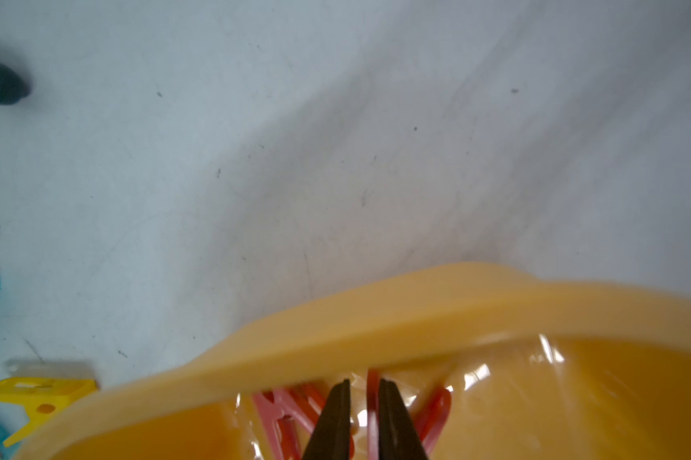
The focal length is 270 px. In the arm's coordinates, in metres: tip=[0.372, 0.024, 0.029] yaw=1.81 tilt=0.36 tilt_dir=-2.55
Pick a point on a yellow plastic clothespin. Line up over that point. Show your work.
Yellow plastic clothespin: at (43, 395)
Where the gripper would land: (367, 397)
Gap right in the picture: about -0.147 m
Gap up in the picture: about -0.018 m
Picture right, in the arm's axes = (cos(yaw), sin(yaw)) = (cos(1.81), sin(1.81)) = (-0.237, 0.972)
Picture up, in the arm's axes = (-sin(yaw), cos(yaw)) = (-0.972, -0.237)
Move = gap right * picture right + gap up * picture up = -0.147 * (-0.237, 0.972) + (-0.018) * (-0.972, -0.237) = (0.052, -0.139) m
Target = tip + move = (0.372, 0.024) + (0.052, -0.139) = (0.424, -0.115) m
Distance to move = sqrt(0.052^2 + (-0.139)^2) = 0.148 m
Lined up to begin with (within 0.02 m)? 0.148 >= 0.02, so no
